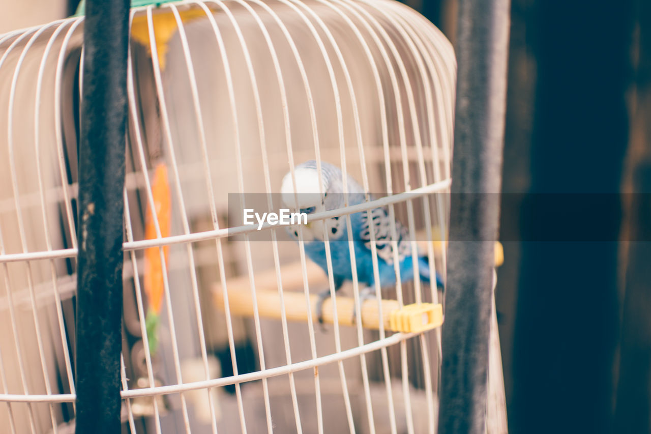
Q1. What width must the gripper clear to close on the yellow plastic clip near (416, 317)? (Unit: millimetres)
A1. 17 millimetres

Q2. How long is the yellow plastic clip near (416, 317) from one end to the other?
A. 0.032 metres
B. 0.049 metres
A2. A

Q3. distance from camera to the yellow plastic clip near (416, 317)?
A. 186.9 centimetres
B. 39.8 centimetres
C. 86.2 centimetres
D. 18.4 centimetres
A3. B

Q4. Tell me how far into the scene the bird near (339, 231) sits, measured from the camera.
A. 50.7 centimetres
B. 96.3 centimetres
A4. A

